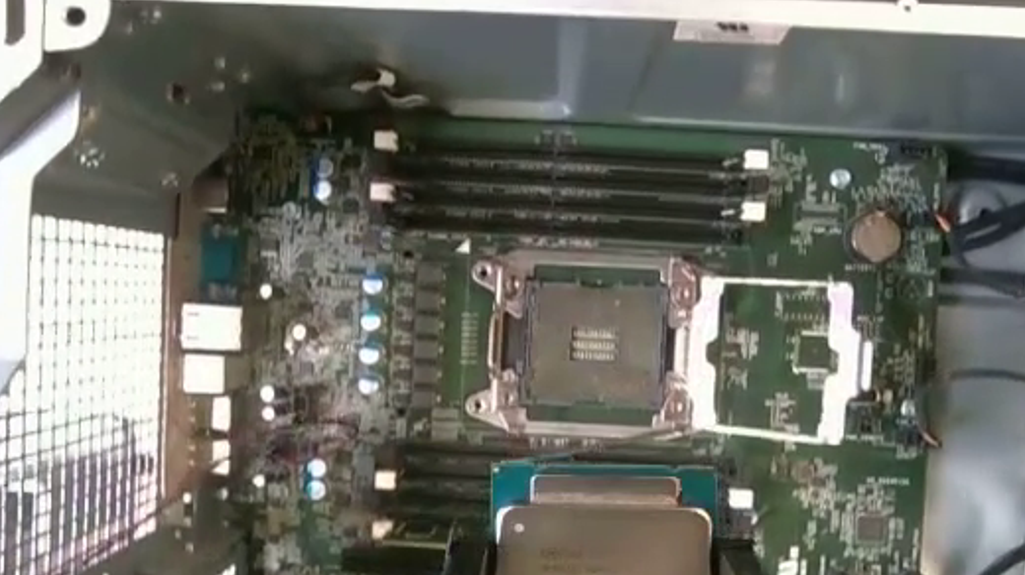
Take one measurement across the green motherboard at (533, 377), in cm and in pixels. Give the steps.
Actual span ≈ 27.5 cm
Endpoints: (261, 370), (917, 389)
Span in pixels = √((917 - 261)² + (389 - 370)²) = 656 px
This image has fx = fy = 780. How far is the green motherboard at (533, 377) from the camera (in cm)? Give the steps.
Depth = focal length × actual span / span in pixels = 780 × 27.5 / 656 = 32.7 cm
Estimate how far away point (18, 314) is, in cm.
19.2
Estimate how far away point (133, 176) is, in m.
0.24
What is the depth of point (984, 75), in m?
0.24
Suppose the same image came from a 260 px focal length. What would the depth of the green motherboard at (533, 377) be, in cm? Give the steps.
Depth = focal length × actual span / span in pixels = 260 × 27.5 / 656 = 10.9 cm
